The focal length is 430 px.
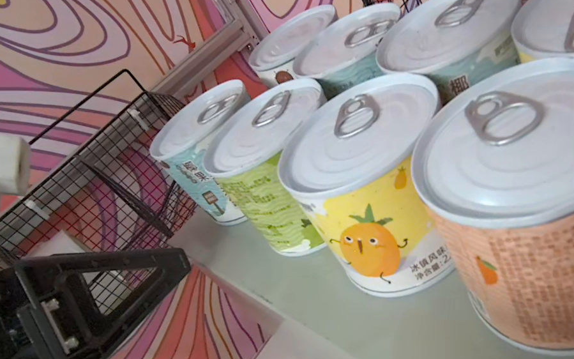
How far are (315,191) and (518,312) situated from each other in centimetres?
8.5

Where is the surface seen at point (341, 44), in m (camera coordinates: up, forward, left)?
(0.078, 0.272, -0.035)

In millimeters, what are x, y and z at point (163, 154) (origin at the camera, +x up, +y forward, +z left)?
(14, 302, 74)

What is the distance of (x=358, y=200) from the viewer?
16.0 centimetres

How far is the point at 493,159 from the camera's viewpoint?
0.121 metres

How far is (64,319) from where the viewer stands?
253 millimetres

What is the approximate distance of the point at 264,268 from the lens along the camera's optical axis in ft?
0.861

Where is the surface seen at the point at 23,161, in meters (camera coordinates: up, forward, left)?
(0.008, 0.302, 0.151)

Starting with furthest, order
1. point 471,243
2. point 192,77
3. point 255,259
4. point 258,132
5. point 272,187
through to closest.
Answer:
1. point 192,77
2. point 255,259
3. point 258,132
4. point 272,187
5. point 471,243

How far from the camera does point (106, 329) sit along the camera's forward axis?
0.257 meters

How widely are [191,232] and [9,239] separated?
33.0 cm

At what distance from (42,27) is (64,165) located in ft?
0.511

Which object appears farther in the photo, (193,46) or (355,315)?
(193,46)

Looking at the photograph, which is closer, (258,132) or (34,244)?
(258,132)

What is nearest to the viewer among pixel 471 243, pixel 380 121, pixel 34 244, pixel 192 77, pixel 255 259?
pixel 471 243

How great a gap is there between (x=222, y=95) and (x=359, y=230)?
18.4 centimetres

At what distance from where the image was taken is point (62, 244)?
1.721ft

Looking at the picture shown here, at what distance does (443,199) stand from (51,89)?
0.603 m

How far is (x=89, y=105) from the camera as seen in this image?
64.1 cm

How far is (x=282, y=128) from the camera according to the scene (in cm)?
23.2

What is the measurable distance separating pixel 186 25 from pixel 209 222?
1.450 feet

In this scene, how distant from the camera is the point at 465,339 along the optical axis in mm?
151

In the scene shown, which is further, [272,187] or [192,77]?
[192,77]
